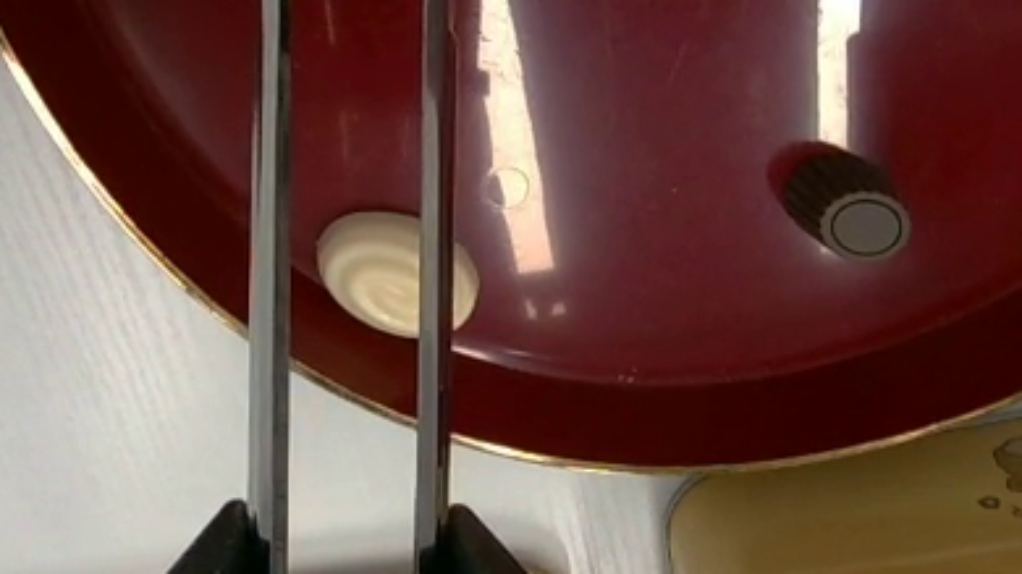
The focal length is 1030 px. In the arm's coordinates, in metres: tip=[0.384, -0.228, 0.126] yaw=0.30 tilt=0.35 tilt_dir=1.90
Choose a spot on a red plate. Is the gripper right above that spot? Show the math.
Red plate: pixel (986, 19)
Spot straight below the gripper: (354, 271)
Gap right in the image ~ 0.131 m
Gap up in the image ~ 0.054 m
Image right, in the arm's axes = (cos(yaw), sin(yaw)) = (cos(0.30), sin(0.30)) = (0.955, 0.296)
Image up, in the arm's axes = (-sin(yaw), cos(yaw)) = (-0.296, 0.955)
Move = gap right * image right + gap up * image up = 0.131 * (0.955, 0.296) + 0.054 * (-0.296, 0.955) = (0.109, 0.090) m
Target = tip + move = (0.384, -0.228) + (0.109, 0.090) = (0.493, -0.138) m
Length of the move = sqrt(0.109**2 + 0.090**2) = 0.141 m
Lined up (within 0.02 m)? 0.141 >= 0.02, so no
